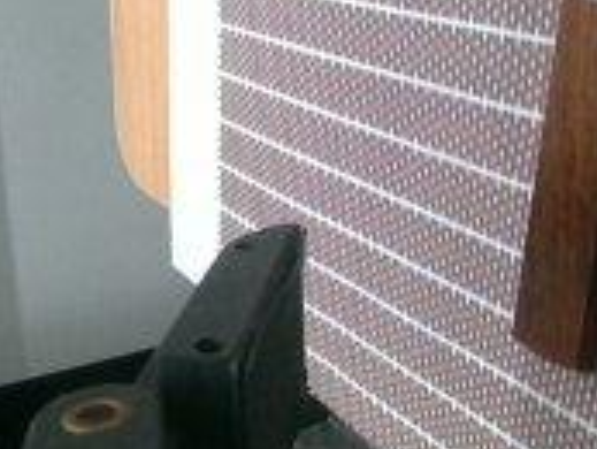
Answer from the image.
Please compare the wooden handle at pixel (x=595, y=88) and point (x=488, y=253) and say which is nearer to the camera. -> The wooden handle at pixel (x=595, y=88).
Estimate the real-world distance between the wooden handle at pixel (x=595, y=88) and point (x=353, y=233). -> 3.1 inches.
Please report the distance between the lens and point (x=243, y=336). -> 3.1 inches.
What distance separates point (x=336, y=22) from the camera? -> 6.5 inches.
